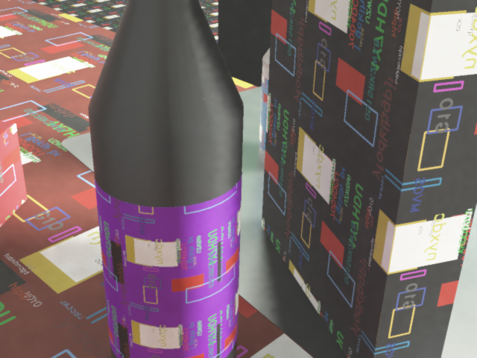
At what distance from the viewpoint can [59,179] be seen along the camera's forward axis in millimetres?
636

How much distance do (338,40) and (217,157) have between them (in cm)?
12.4

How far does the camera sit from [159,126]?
29.3 cm

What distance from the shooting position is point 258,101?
81.5 centimetres

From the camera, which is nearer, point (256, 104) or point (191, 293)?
point (191, 293)

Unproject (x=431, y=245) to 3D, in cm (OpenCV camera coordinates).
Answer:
(10.7, 3.7, 36.8)

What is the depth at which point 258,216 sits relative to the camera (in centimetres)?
58.4

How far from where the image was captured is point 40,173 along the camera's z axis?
25.41 inches

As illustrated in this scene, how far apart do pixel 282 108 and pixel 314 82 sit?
63 mm

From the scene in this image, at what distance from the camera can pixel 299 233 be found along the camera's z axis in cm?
48.7

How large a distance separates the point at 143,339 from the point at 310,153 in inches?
6.72

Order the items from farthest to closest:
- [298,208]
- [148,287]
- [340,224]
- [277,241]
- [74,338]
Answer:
[277,241]
[298,208]
[74,338]
[340,224]
[148,287]

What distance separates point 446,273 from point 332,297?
0.290 feet

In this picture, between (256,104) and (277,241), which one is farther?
(256,104)

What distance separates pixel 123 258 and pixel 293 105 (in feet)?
0.613

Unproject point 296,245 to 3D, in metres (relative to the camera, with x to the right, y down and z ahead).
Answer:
(0.043, 0.050, 0.496)

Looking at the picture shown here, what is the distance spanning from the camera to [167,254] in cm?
32.4

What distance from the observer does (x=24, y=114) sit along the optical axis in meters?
0.767

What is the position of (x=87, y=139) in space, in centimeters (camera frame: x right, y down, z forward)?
(-16.2, -4.3, 71.2)

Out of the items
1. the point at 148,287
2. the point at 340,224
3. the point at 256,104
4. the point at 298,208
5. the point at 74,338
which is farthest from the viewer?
the point at 256,104

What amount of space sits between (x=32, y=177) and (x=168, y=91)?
1.266 ft

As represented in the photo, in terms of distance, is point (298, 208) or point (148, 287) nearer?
point (148, 287)

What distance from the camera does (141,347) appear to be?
1.171ft
